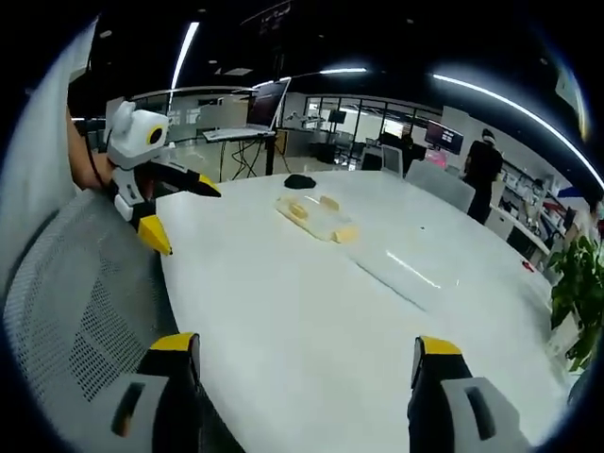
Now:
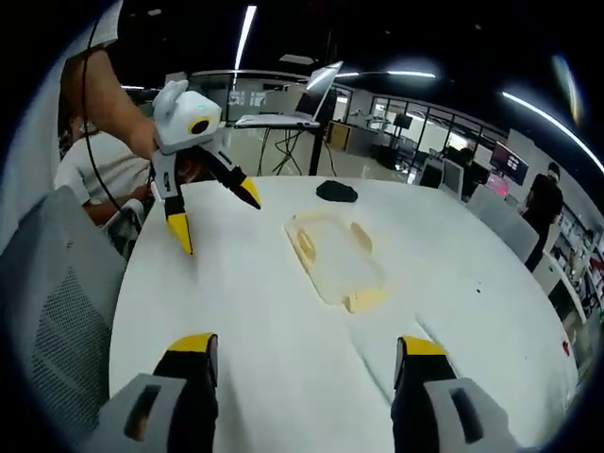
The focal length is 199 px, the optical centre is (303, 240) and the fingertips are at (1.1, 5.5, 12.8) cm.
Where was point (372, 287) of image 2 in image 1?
[346, 229]
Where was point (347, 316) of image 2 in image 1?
[337, 246]
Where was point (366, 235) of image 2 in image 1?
[333, 201]
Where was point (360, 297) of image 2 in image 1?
[342, 232]
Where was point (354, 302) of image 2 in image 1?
[339, 235]
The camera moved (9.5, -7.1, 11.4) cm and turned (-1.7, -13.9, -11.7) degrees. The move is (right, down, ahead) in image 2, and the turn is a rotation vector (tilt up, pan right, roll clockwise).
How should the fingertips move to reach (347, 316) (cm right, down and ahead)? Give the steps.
Same point in image 1: (337, 246)
Lens distortion: too large to triangulate
Estimated depth ≈ 22.0 cm
Right of the camera ≈ 5.3 cm
Down from the camera ≈ 9.0 cm
Offset = (right, down, depth) − fingertips = (5.3, 9.0, 22.0) − (1.1, 5.5, 12.8) = (4.2, 3.5, 9.2) cm
Between the fingers? no
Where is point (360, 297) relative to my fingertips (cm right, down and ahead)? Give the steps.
Same point in image 1: (342, 232)
Lens distortion: small
Without the rotation = (342, 232) rotated by (1.7, 13.9, 11.7) degrees = (397, 239)
Shift in y = 239 − 297 = -58 px
Pixels from centre = 239 − 240 = -1 px
Depth = (focal length × move down − pixels from centre × move ahead) / shift = (199 × (-7.1) − (-1) × 11.4) / (-58) = (-1412.9 − (-11.4)) / (-58) = -1401.5 / (-58) = 24.2 cm
Right of the camera ≈ 7.3 cm
Down from the camera ≈ 7.3 cm
Offset = (right, down, depth) − fingertips = (7.3, 7.3, 24.2) − (1.1, 5.5, 12.8) = (6.2, 1.8, 11.4) cm
Between the fingers? no
